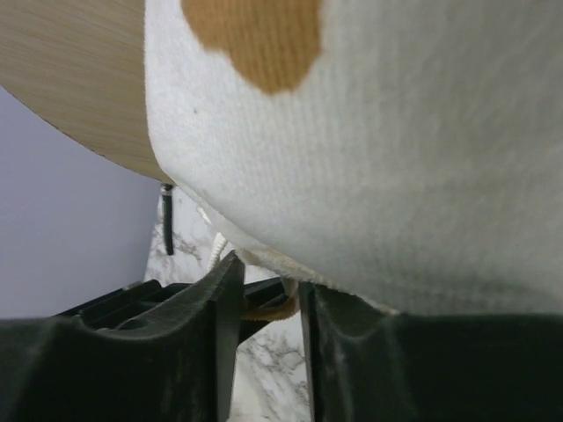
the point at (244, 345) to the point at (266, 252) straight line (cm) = 27.2
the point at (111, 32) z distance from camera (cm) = 11.4
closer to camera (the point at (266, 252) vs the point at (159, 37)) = point at (159, 37)
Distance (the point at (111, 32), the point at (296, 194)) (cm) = 9.2
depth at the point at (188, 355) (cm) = 7.0
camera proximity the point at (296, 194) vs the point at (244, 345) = point at (296, 194)
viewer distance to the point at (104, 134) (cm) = 12.9
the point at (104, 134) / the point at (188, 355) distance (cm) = 9.6
